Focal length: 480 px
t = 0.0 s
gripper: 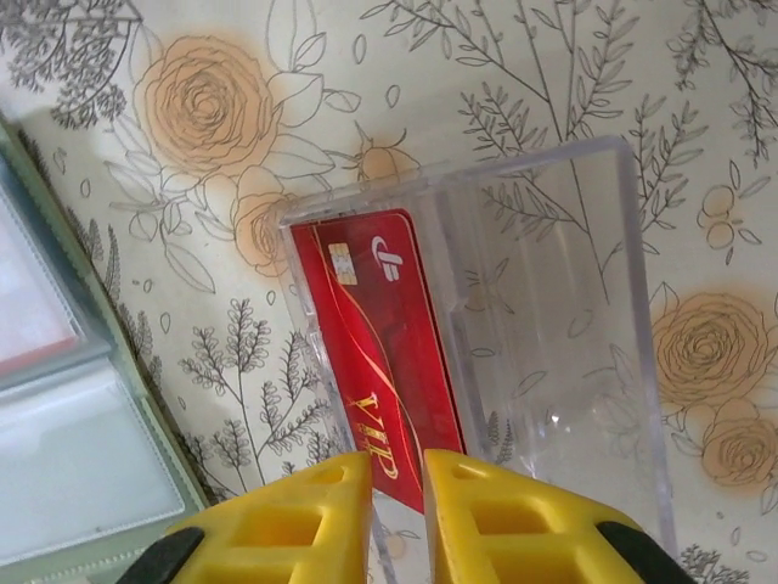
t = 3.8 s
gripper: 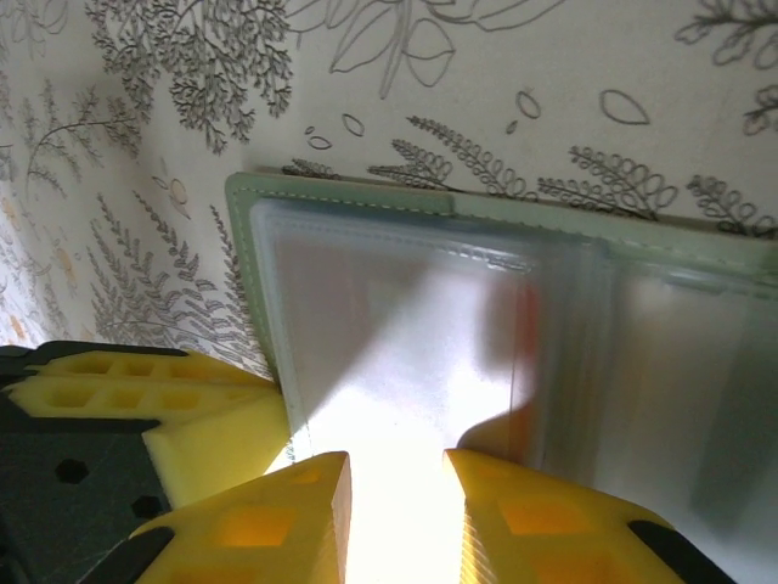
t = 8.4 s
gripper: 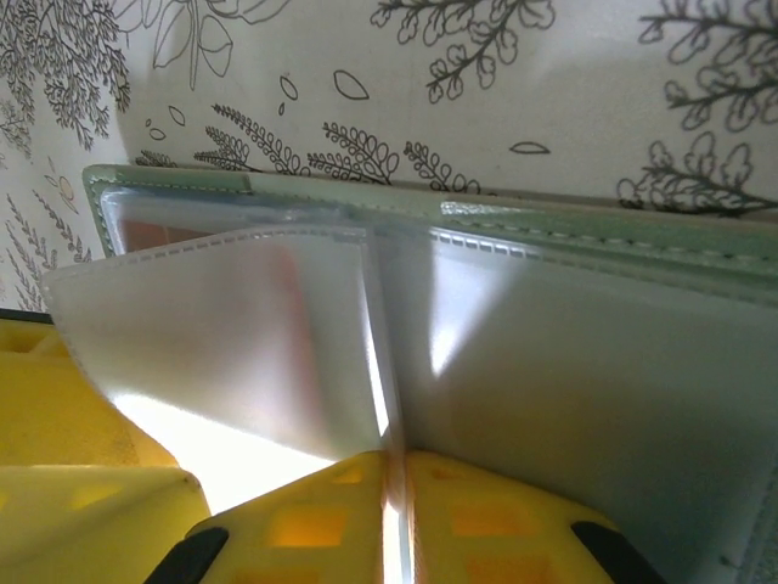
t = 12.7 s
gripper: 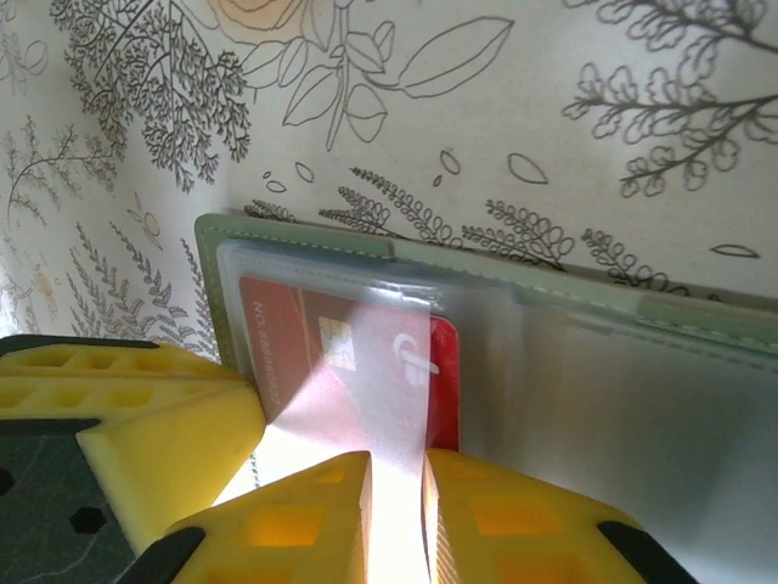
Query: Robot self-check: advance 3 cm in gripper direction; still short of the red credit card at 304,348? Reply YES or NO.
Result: NO.
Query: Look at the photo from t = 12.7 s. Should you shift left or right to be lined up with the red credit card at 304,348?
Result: Left.
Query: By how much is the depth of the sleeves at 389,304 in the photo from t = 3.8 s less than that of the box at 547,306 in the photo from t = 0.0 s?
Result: 6.4 cm.
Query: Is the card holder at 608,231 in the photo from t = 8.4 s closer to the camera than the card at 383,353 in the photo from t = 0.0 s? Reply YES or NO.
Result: YES.
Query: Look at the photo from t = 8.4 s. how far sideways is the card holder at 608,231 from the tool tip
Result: 2.4 cm to the right.
